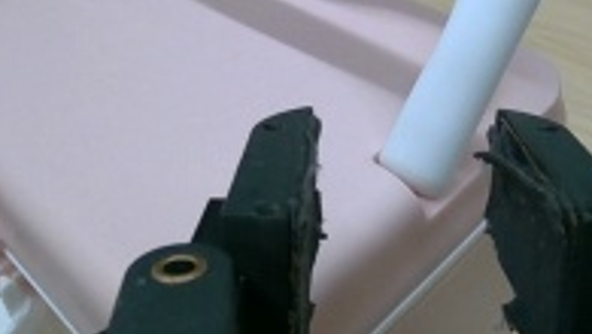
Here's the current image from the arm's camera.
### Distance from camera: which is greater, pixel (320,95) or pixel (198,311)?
The more distant is pixel (320,95).

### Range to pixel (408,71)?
About 19.8 centimetres.

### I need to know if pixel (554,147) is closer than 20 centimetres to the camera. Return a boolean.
True

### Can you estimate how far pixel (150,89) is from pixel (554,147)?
I'd say 14.1 centimetres.

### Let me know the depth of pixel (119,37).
22.5 centimetres, roughly.

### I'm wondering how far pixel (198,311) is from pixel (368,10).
My estimate is 17.9 centimetres.

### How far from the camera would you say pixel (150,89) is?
About 20.3 centimetres.

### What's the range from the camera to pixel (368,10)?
I'd say 22.6 centimetres.

